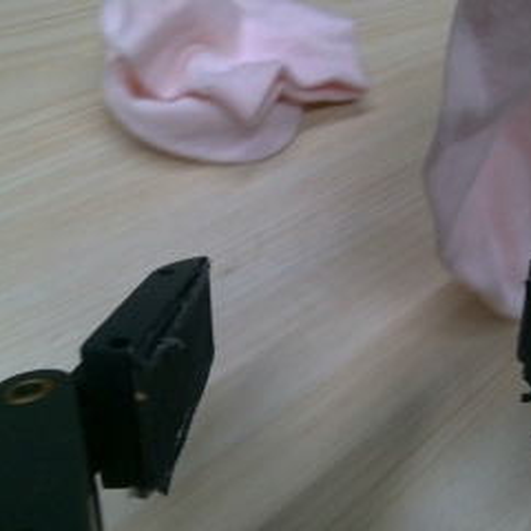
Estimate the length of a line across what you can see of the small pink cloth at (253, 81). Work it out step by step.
Actual size ≈ 8.8 cm
Endpoints: (105, 81), (366, 81)
Size in pixels = 366 - 105 = 261 px
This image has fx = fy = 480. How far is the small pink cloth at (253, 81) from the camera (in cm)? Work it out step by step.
Distance = focal length * actual size / size in pixels = 480 * 8.8 / 261 = 16.2 cm
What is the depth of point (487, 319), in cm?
14.4
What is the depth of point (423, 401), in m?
0.126
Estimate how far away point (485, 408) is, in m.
0.129
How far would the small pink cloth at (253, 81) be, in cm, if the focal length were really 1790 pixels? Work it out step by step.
Distance = focal length * actual size / size in pixels = 1790 * 8.8 / 261 = 60.4 cm
